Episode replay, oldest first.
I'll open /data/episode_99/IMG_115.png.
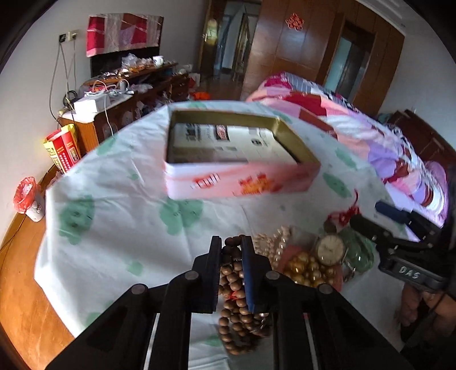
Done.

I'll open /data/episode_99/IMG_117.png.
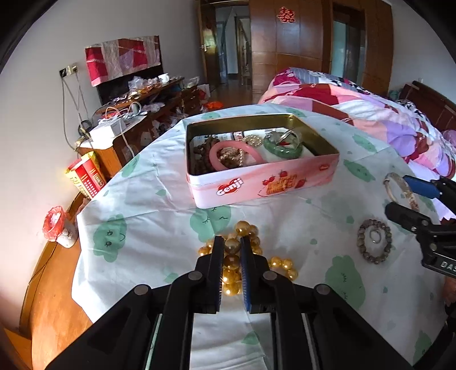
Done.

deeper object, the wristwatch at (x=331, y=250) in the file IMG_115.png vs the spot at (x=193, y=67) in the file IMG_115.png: spot at (x=193, y=67) in the file IMG_115.png
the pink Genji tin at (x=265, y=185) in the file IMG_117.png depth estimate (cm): 19.7
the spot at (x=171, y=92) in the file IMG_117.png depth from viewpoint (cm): 148.6
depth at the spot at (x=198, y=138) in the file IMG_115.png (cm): 27.3
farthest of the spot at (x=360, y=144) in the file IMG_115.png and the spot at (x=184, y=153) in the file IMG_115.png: spot at (x=360, y=144) in the file IMG_115.png
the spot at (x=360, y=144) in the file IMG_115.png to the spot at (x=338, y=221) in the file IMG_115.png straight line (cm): 56.4
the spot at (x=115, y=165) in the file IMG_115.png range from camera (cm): 19.3
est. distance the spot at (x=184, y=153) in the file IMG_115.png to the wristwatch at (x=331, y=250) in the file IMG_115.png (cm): 22.0
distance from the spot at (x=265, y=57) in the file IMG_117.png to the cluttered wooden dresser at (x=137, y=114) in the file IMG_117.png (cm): 246.5
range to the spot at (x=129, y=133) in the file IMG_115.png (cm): 24.7
